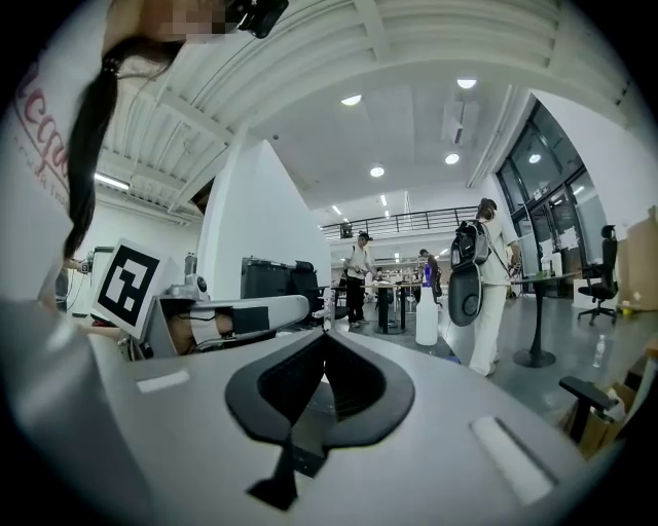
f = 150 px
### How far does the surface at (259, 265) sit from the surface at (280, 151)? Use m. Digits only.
5.35

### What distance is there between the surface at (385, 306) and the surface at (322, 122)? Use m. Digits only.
5.18

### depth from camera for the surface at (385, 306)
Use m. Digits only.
2.19

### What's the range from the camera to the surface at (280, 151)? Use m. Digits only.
4.82

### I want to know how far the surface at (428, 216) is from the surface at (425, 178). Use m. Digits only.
1.77

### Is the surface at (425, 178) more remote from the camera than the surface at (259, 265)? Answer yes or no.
yes

